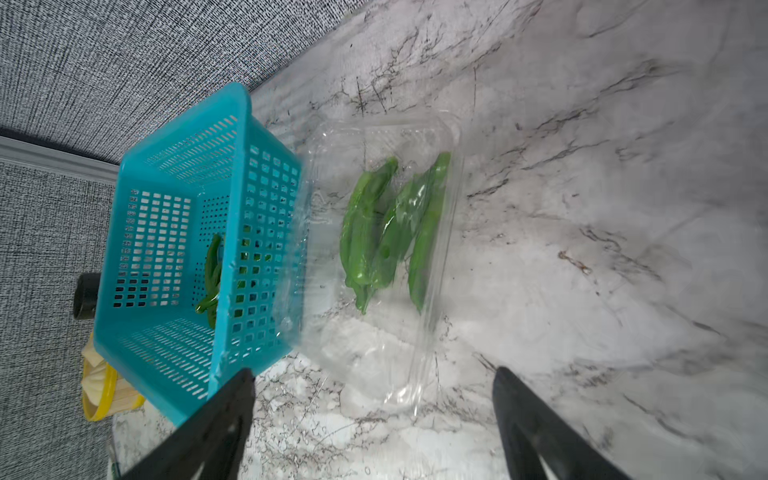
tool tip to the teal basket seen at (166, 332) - 0.392 m
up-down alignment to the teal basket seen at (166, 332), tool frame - down by 0.185 m
